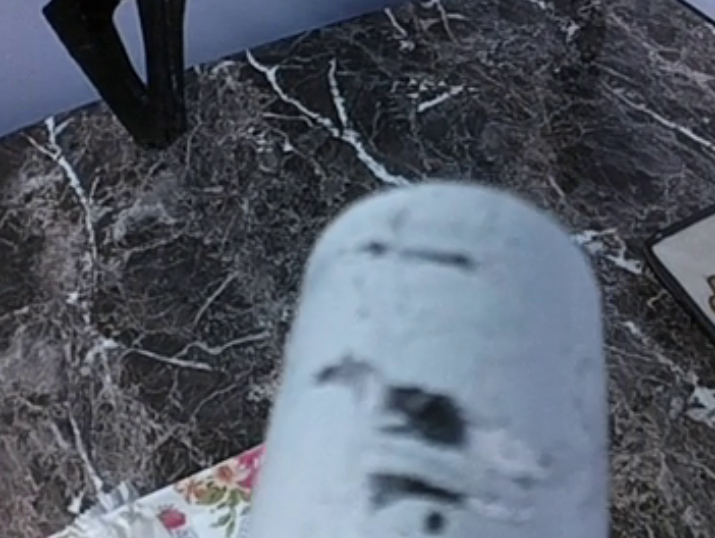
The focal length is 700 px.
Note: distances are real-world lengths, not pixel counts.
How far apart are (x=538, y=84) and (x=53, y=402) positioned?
1.196ft

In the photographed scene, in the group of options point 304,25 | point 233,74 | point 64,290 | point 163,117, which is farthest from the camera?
point 304,25

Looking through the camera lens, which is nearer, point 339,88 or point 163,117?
point 163,117

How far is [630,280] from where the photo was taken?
13.60 inches

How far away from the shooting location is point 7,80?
0.498 meters

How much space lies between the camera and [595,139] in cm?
41.6

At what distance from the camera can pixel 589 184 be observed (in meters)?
0.393

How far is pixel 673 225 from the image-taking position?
1.121 ft

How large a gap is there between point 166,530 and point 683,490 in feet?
0.724

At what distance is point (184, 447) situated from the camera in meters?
0.312

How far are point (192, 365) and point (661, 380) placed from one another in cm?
22.6

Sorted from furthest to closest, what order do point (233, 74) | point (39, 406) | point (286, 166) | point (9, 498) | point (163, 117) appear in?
point (233, 74)
point (286, 166)
point (39, 406)
point (9, 498)
point (163, 117)

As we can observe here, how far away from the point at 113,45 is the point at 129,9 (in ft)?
1.083

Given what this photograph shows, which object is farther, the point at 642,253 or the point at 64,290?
the point at 64,290

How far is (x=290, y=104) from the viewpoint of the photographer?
467 millimetres

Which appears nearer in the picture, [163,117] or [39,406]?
[163,117]

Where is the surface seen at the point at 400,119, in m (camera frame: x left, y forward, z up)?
(-0.027, 0.447, 0.097)

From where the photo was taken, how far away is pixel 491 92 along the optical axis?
0.457 m

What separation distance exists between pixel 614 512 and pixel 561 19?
39.0 centimetres

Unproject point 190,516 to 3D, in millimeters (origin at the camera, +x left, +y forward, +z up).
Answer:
(73, 286, -107)

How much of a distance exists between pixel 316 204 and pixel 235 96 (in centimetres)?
12.9

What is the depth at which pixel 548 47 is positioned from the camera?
48.7 cm

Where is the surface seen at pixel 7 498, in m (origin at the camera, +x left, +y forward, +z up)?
(0.170, 0.299, -0.112)
